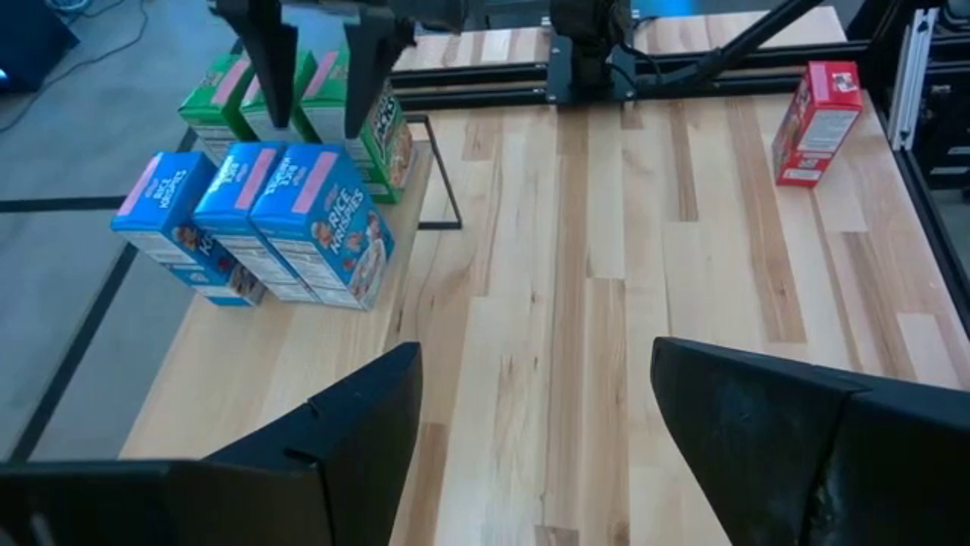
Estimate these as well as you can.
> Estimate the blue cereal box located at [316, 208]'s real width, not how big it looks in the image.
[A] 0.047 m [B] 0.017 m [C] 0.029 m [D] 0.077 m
D
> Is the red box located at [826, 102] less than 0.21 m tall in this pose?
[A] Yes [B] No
A
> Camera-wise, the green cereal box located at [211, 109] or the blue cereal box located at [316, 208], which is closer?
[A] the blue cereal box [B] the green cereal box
A
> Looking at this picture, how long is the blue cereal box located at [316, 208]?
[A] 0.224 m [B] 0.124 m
B
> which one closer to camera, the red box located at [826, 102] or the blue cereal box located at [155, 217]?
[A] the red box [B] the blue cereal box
B
